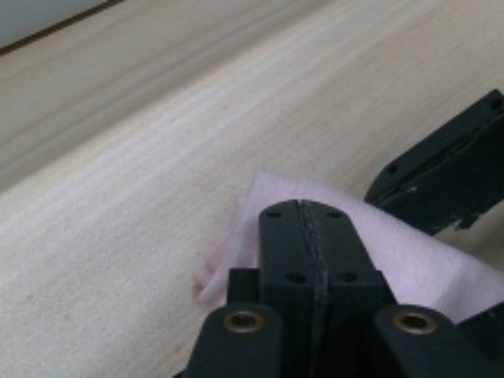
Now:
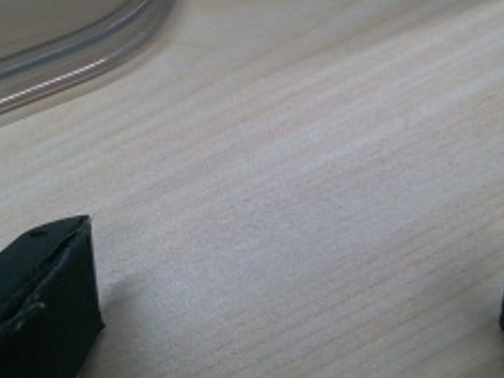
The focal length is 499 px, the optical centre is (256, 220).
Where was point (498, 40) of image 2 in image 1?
out of view
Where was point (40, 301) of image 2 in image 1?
on the gripper
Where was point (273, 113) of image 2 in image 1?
out of view
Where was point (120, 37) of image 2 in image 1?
out of view
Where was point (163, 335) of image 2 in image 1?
out of view
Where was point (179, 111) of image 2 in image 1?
out of view
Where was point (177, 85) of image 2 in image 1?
out of view
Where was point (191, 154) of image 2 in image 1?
out of view
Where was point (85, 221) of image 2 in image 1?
on the gripper
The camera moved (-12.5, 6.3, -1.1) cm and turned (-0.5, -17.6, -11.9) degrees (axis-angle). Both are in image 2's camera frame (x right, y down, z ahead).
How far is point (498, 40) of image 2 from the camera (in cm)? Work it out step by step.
Same point in image 1: out of view, so can't triangulate
Depth by eye ~ 13.7 cm
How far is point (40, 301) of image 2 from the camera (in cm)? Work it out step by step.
Same point in image 1: it moves with the camera, so can't triangulate
Depth by eye ~ 7.0 cm
